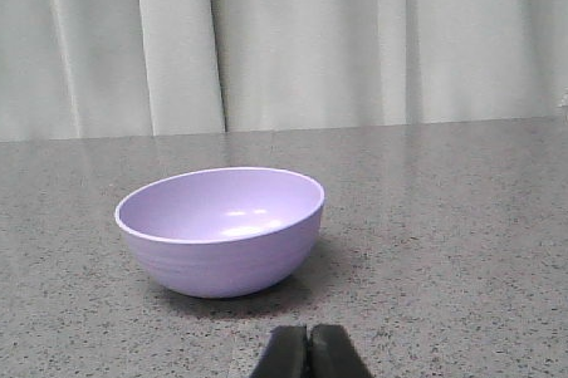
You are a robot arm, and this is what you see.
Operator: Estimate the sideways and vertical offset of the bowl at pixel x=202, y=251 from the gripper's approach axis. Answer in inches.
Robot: 2 in to the left and 3 in down.
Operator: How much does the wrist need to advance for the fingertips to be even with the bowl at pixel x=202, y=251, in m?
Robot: 0.21 m.
